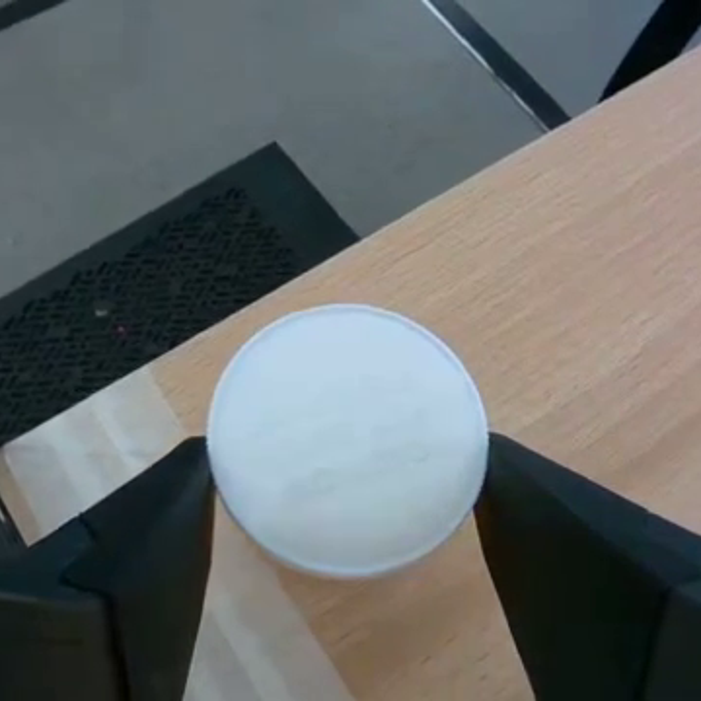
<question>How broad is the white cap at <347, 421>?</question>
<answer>about 4 centimetres</answer>
